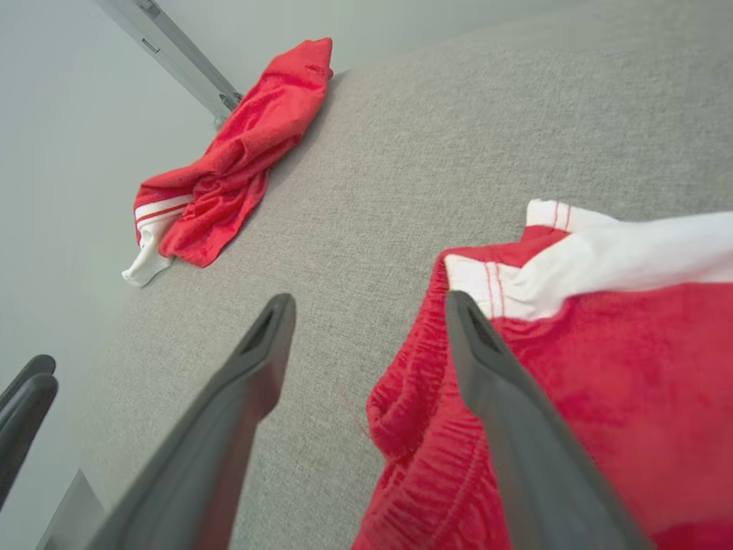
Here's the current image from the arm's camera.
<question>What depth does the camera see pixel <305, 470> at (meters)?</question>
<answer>Pixel <305, 470> sits about 0.193 meters away.</answer>
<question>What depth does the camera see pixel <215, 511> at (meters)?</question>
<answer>Pixel <215, 511> sits about 0.059 meters away.</answer>
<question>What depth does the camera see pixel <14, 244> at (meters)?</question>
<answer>Pixel <14, 244> sits about 0.686 meters away.</answer>
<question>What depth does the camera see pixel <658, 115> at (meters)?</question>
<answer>Pixel <658, 115> sits about 0.178 meters away.</answer>
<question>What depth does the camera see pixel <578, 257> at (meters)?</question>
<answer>Pixel <578, 257> sits about 0.117 meters away.</answer>
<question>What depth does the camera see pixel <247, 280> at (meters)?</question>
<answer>Pixel <247, 280> sits about 0.295 meters away.</answer>
